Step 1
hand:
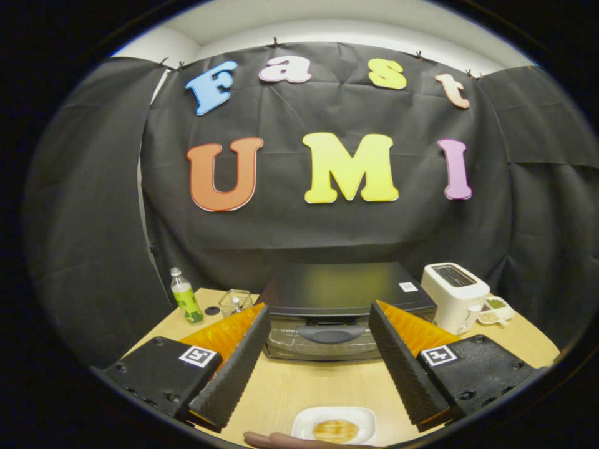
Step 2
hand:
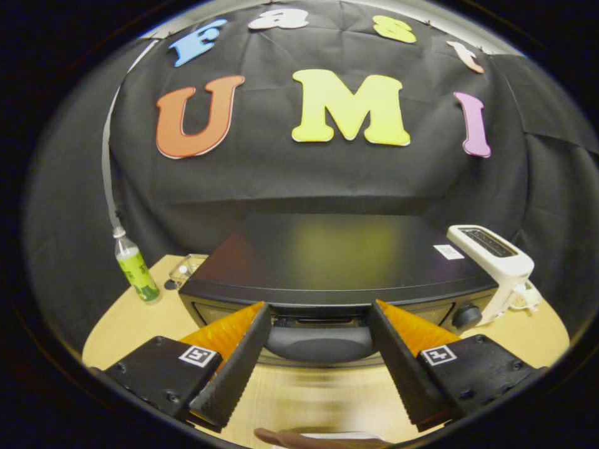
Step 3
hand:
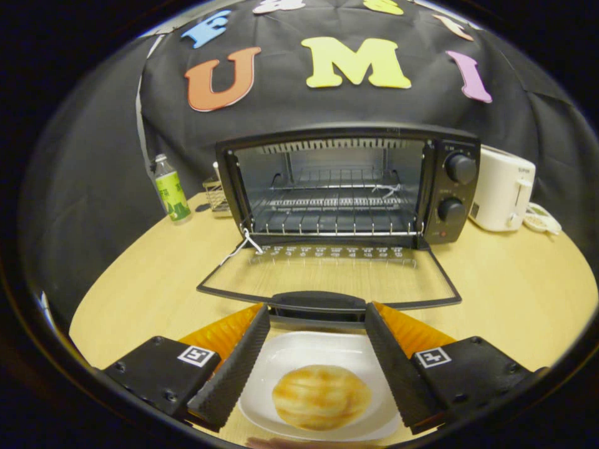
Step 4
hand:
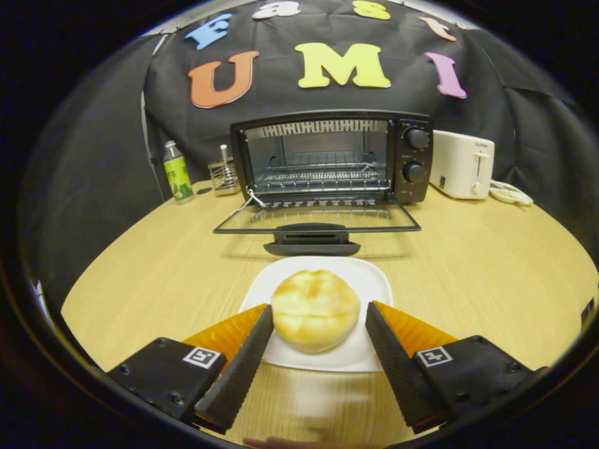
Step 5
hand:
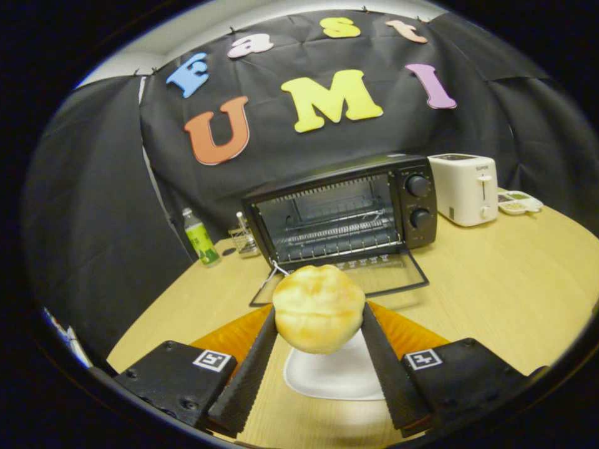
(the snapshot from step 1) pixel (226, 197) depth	71.0 cm
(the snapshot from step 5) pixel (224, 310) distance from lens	33.7 cm
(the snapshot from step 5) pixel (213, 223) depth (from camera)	84.1 cm
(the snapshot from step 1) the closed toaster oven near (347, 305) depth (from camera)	30.8 cm
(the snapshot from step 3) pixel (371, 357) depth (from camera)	13.3 cm
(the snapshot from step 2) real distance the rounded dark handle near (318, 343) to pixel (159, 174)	66.2 cm
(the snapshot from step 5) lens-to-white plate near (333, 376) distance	15.1 cm
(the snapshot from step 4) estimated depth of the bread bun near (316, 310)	13.5 cm
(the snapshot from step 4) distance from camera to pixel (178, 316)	17.3 cm
